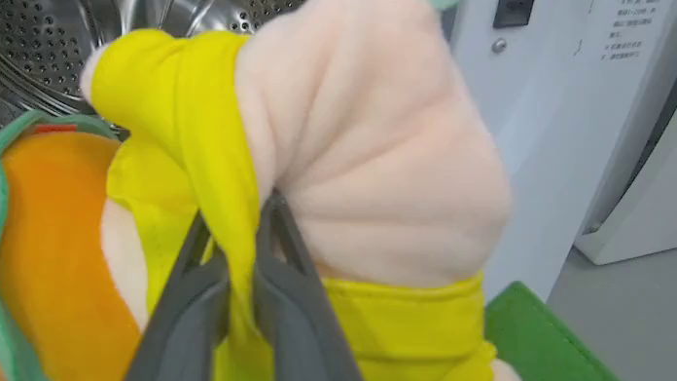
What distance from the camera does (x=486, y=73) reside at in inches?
12.57

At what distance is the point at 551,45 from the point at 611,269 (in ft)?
2.048

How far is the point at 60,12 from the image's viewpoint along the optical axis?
1.784ft

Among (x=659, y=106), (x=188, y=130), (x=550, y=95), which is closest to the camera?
(x=188, y=130)

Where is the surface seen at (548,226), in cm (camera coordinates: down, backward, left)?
(2.8, -39.9, -15.7)

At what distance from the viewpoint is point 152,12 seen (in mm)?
586

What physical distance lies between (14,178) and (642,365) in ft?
2.557

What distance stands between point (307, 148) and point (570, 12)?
0.260 metres

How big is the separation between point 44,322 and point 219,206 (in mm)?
68

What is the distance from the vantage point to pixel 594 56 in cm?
31.3

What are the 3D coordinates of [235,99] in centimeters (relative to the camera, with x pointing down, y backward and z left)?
(-1.9, -9.8, 2.2)

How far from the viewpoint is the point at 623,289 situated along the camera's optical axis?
79.5 centimetres

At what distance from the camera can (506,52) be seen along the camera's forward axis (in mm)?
314

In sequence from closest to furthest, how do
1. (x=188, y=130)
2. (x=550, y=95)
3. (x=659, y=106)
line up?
(x=188, y=130) < (x=550, y=95) < (x=659, y=106)

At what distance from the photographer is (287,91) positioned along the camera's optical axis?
9.9 cm

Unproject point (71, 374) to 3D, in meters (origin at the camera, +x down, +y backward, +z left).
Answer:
(0.050, -0.118, 0.071)

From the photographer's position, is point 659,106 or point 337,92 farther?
point 659,106

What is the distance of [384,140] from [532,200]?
0.974 feet

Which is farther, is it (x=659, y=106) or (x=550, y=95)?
(x=659, y=106)

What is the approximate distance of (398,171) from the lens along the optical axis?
0.107 metres

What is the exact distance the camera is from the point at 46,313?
11.6 cm

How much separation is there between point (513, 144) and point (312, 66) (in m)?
0.276
